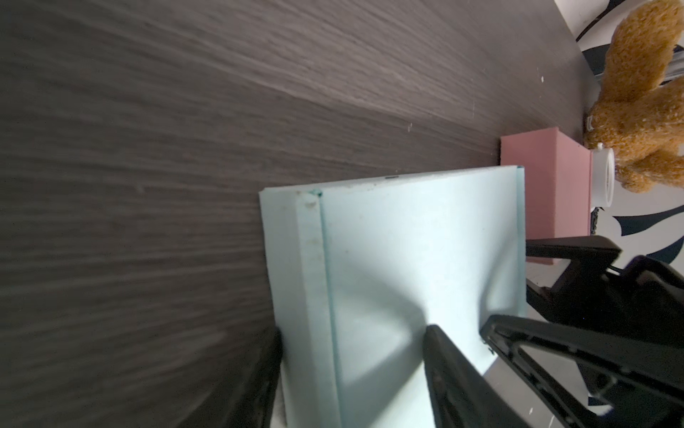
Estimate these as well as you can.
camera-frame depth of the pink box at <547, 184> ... 0.19 metres
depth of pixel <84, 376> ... 0.07 metres
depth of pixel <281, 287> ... 0.09 metres
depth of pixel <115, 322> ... 0.07 metres
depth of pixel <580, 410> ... 0.10 metres
